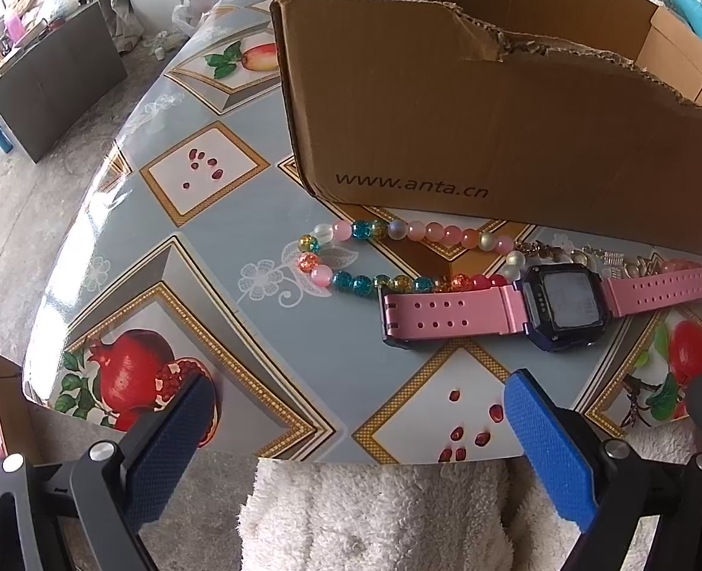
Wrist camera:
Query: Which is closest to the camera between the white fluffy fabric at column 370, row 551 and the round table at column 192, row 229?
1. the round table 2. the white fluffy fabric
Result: 2
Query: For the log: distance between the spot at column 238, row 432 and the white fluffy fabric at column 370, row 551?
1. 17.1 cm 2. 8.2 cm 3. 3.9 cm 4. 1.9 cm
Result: 2
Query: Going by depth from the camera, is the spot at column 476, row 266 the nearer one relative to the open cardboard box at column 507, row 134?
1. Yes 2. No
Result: 2
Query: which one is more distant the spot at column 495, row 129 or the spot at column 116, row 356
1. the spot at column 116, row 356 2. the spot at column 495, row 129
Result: 1
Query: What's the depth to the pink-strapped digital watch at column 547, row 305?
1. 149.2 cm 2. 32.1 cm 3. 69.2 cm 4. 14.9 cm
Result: 4
